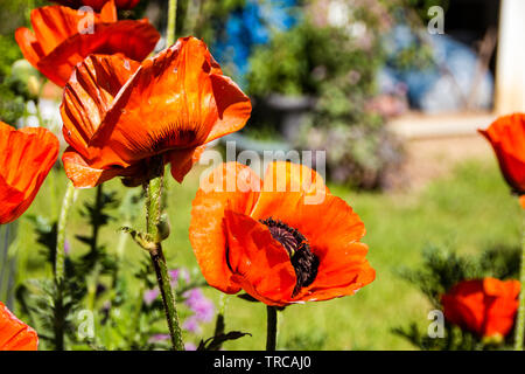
Between the surface at <104, 0> and the poppy petal at <165, 104>, what's the distance?
Answer:
17.3 centimetres
What's the range from the camera to the orange poppy flower at <147, 112>?
Answer:
64.0 centimetres
How much farther into the scene does the surface at <104, 0> lie than the poppy petal at <165, 104>?
Answer:
13.6 centimetres
